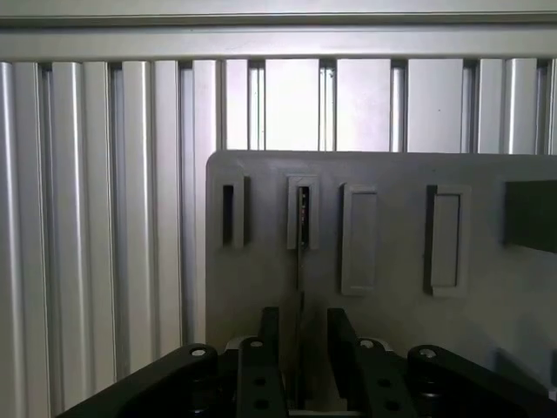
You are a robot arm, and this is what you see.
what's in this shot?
A gripper's black fingers reach over a grey plate with raised rectangular frames and slots, lying on a ribbed metal surface.
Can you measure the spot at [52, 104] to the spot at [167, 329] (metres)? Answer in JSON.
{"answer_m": 0.146}
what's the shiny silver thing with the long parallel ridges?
ribbed metal surface
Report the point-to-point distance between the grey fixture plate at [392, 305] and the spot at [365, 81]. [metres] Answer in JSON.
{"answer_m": 0.124}
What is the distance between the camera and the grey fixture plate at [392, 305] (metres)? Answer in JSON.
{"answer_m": 0.187}
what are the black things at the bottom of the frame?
They're the gripper's fingers and linkages.
